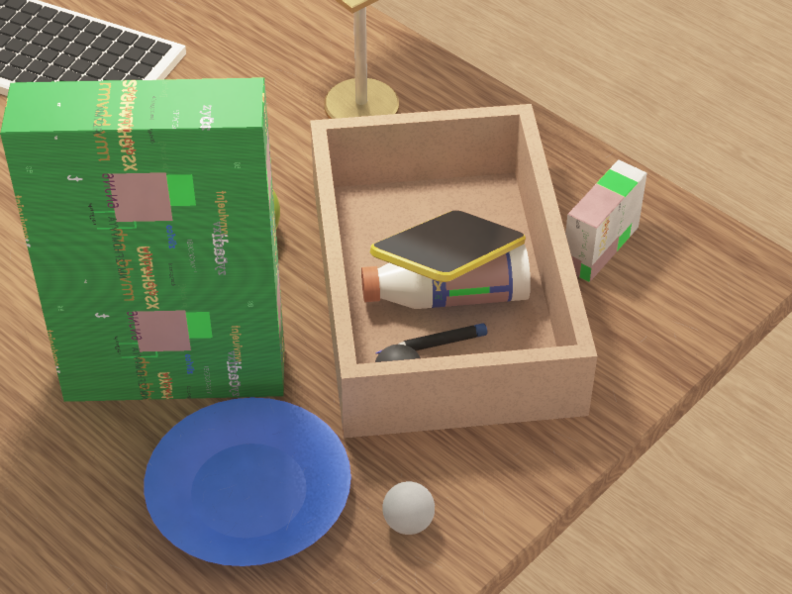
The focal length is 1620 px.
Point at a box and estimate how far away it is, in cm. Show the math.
Location: (150, 235)
Opposite edges: (27, 248), (275, 229)
Size in the image = sqrt((275 - 27)**2 + (248 - 229)**2) = 249 px
Real size ~ 18.3 cm
Depth = focal length * real size / size in the image = 1620 * 18.3 / 249 = 119.1 cm
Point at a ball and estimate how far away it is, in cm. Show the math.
Location: (408, 508)
Opposite edges: (408, 482), (408, 534)
Size in the image = 534 - 482 = 52 px
Real size ~ 3.8 cm
Depth = focal length * real size / size in the image = 1620 * 3.8 / 52 = 118.4 cm
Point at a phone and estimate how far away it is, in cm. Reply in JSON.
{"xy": [447, 246], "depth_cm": 131.3}
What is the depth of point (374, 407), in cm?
127.3
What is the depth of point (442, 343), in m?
1.354
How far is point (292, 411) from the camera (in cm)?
129.3
